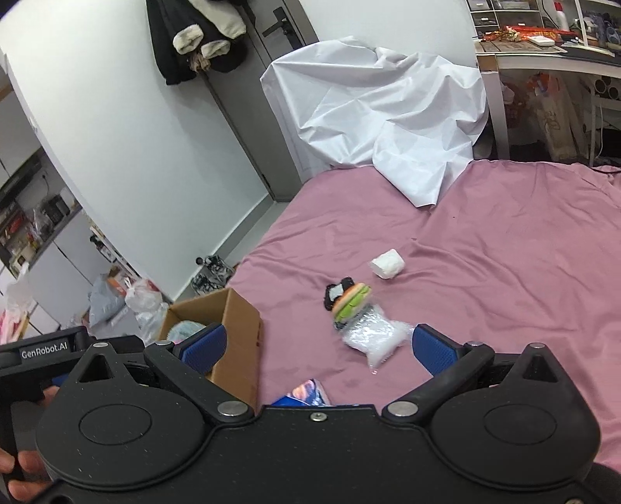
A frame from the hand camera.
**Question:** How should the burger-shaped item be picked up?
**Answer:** Close the jaws gently around its sides and lift it without squeezing hard.

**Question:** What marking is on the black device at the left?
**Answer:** It has "GenRobot.AI" printed on it in white letters.

**Question:** Tell me which of point (x=110, y=145) and point (x=172, y=204) sits nearer to the lens. Format: JSON
**Answer:** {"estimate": "point (x=110, y=145)"}

**Question:** Where along the depth axis is point (x=112, y=241), counting from the camera, in meters? Format: JSON
**Answer:** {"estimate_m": 1.191}

**Question:** What's the range from the camera to the burger plush seen at (x=351, y=301), in meters? Format: JSON
**Answer:** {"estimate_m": 0.353}

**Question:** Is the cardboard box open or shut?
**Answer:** Open at the top

